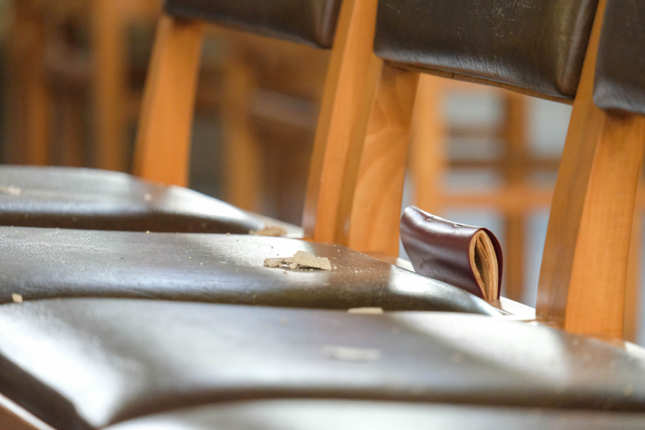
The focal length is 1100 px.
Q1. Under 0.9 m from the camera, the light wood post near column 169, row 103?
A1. Nope.

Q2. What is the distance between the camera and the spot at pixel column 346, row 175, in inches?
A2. 37.2 in.

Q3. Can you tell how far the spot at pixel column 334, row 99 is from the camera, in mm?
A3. 955 mm.

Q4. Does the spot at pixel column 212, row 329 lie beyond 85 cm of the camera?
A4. Nope.

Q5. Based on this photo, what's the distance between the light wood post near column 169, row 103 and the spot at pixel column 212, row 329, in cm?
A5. 67.9 cm.

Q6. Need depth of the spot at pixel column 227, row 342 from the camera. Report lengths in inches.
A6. 21.9 in.

